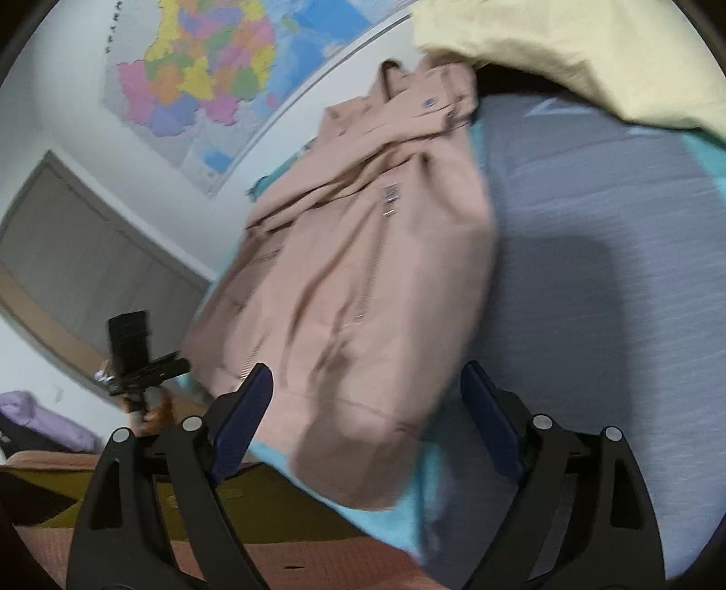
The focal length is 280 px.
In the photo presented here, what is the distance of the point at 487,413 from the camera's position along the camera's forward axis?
8.1 centimetres

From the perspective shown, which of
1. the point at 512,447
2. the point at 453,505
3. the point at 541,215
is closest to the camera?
the point at 512,447

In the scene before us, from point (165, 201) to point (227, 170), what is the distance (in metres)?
0.48

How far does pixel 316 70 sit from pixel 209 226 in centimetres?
86.7

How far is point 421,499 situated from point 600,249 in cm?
17.4

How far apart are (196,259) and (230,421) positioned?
1628 mm

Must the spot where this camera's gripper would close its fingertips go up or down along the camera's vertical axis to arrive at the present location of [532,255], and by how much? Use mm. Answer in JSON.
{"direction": "up", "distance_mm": 60}

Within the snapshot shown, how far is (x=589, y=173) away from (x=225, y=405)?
25.7 centimetres

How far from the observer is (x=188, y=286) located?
134.0cm

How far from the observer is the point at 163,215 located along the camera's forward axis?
3.508 ft

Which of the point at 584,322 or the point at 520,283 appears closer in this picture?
the point at 584,322

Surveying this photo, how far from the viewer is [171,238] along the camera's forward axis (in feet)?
4.18

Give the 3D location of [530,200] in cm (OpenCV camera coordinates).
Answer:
(12.4, -6.8, 17.1)

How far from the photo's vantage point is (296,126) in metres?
0.57

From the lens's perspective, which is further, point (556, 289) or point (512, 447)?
point (556, 289)

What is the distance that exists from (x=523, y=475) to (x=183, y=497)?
84 mm

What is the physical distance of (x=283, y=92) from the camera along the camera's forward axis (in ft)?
1.59

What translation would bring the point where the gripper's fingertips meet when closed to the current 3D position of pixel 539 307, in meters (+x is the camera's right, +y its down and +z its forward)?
(0.099, -0.029, 0.005)

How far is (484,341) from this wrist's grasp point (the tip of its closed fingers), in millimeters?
73

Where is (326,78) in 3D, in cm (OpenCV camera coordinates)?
(-6.9, -43.0, 43.9)

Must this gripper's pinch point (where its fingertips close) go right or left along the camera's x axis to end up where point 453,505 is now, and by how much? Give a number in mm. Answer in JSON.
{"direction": "right", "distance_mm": 45}

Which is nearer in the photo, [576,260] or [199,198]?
[576,260]

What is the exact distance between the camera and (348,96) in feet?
1.54

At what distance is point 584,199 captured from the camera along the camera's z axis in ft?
0.46

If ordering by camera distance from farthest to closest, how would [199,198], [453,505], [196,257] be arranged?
1. [196,257]
2. [199,198]
3. [453,505]

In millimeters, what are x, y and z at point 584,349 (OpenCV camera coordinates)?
(112, 28, 106)

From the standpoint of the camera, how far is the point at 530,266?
0.15 m
